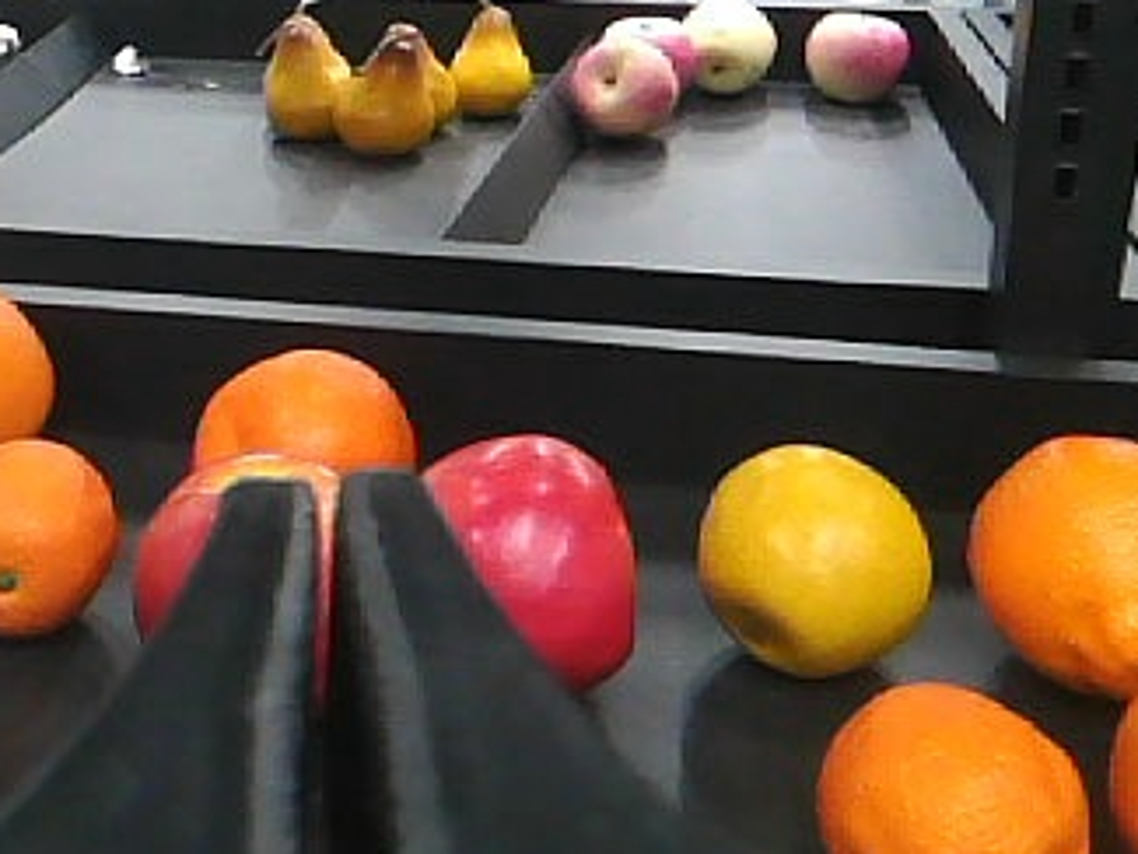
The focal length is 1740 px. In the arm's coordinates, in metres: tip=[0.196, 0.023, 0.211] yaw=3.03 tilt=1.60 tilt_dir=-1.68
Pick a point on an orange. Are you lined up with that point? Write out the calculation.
Orange: pixel (957, 820)
Spot straight below the gripper: below the picture
Gap right in the picture ≈ 0.187 m
Gap up in the picture ≈ 0.290 m
Picture right, in the arm's axes = (cos(yaw), sin(yaw)) = (cos(3.03), sin(3.03)) = (-0.994, 0.111)
Picture up, in the arm's axes = (-sin(yaw), cos(yaw)) = (-0.111, -0.994)
Move = gap right × picture right + gap up × picture up = 0.187 × (-0.994, 0.111) + 0.290 × (-0.111, -0.994) = (-0.218, -0.268) m
Goal = tip + move = (0.196, 0.023) + (-0.218, -0.268) = (-0.022, -0.245) m
Distance to move = √((-0.218)² + (-0.268)²) = 0.345 m
Lined up (within 0.02 m)? 0.345 ≥ 0.02, so no
